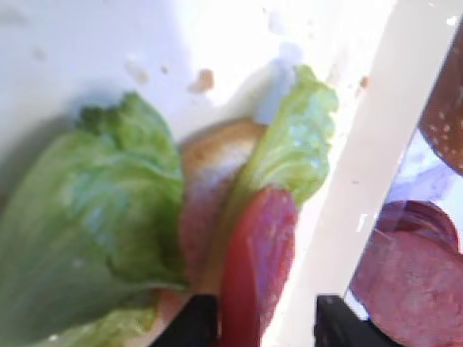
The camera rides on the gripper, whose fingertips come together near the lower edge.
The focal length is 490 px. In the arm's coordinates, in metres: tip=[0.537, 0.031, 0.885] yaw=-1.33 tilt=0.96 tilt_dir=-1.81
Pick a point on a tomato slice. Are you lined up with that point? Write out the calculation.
Tomato slice: at (251, 301)
Going straight down, the gripper lands at: (180, 271)
Gap right in the picture: about -0.003 m
Gap up in the picture: about 0.013 m, ignoring height (the point only appears below the landing spot because of the viewpoint)
Picture right, in the arm's axes = (cos(yaw), sin(yaw)) = (cos(-1.33), sin(-1.33)) = (0.238, -0.971)
Picture up, in the arm's axes = (-sin(yaw), cos(yaw)) = (0.971, 0.238)
Move = gap right * picture right + gap up * picture up = -0.003 * (0.238, -0.971) + 0.013 * (0.971, 0.238) = (0.012, 0.006) m
Target = tip + move = (0.537, 0.031) + (0.012, 0.006) = (0.549, 0.037) m
Length of the move = sqrt(0.012^2 + 0.006^2) = 0.013 m
Lined up (within 0.02 m)? 0.013 < 0.02, so yes
